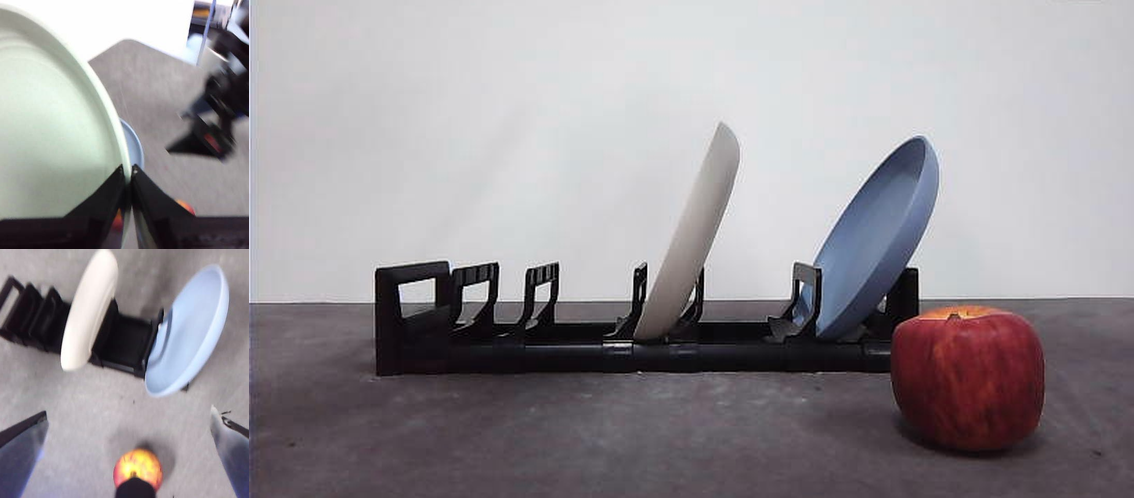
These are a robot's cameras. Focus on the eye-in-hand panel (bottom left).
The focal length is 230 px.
Question: If I'm looking through this camera, how far away is the blue plate near (190,331), in cm? Leave out the unit.
Answer: 35.3

Question: If I'm looking through this camera, how far away is the black plate rack near (123,345), in cm? Leave out the unit.
Answer: 45.3

Question: If I'm looking through this camera, how far away is the dark-red apple near (137,467), in cm? Leave out the unit.
Answer: 33.1

Question: If I'm looking through this camera, how far away is the cream-white plate near (90,308), in cm? Leave out the unit.
Answer: 29.8

Question: If I'm looking through this camera, how far away is the spot at (176,319), in cm? Leave out the unit.
Answer: 40.8

